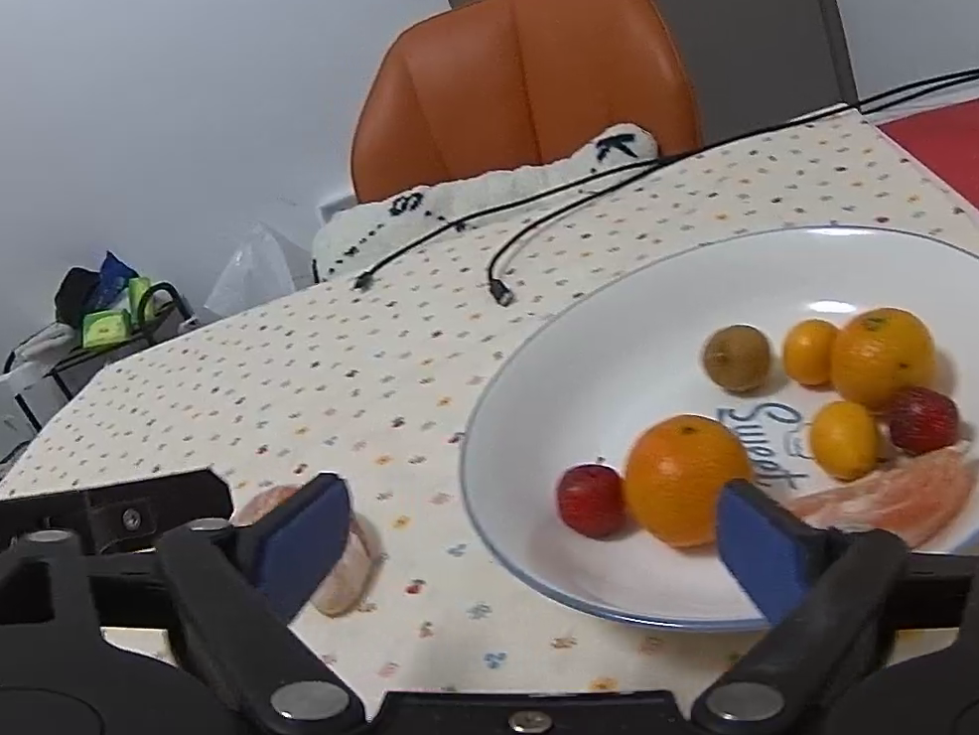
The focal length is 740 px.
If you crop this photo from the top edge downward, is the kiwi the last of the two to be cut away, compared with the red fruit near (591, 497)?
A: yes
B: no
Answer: B
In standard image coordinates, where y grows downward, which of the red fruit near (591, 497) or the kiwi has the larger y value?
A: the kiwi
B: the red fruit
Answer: B
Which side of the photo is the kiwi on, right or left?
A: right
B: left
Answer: A
